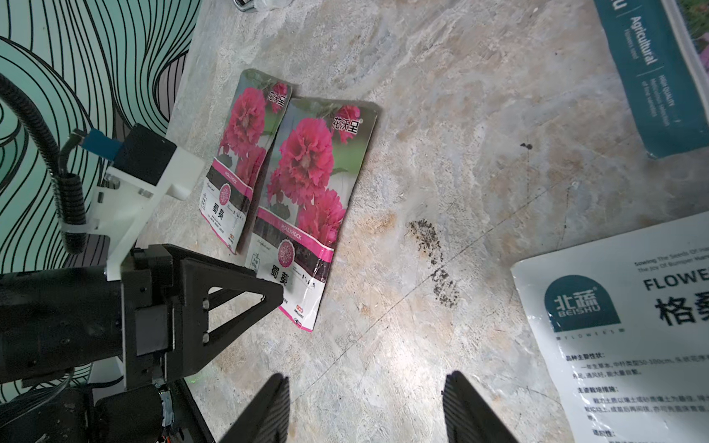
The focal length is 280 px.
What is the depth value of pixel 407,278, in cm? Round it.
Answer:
About 18 centimetres.
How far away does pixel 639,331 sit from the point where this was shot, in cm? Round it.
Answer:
Looks like 12 centimetres.
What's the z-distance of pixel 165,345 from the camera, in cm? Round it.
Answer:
17 centimetres.
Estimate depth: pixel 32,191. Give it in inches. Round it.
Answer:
Around 17 inches.
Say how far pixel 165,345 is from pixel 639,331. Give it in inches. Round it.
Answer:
About 10 inches apart.
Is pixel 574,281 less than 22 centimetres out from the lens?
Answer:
Yep.
